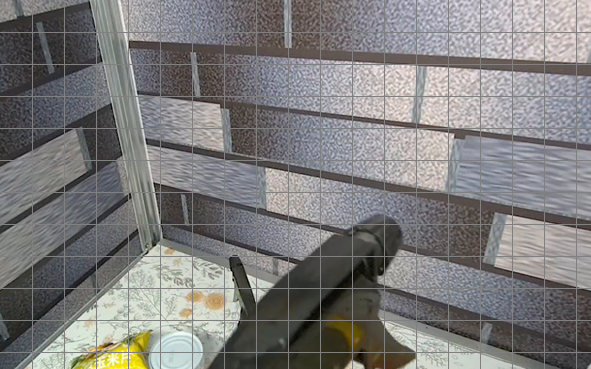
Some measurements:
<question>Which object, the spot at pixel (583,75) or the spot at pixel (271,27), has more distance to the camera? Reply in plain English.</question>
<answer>Comparing the spot at pixel (271,27) and the spot at pixel (583,75), the more distant object is the spot at pixel (271,27).</answer>
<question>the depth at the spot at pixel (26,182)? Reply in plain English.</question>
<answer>The distance from the camera to the spot at pixel (26,182) is 0.622 m.</answer>
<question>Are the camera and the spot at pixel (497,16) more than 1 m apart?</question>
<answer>No.</answer>
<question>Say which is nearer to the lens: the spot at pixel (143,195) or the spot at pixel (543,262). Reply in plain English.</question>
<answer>The spot at pixel (143,195) and the spot at pixel (543,262) differ in depth, and the closer of them is the spot at pixel (543,262).</answer>
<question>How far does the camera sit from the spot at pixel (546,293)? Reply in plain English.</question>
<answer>The camera's distance to the spot at pixel (546,293) comes out to 0.657 m.</answer>
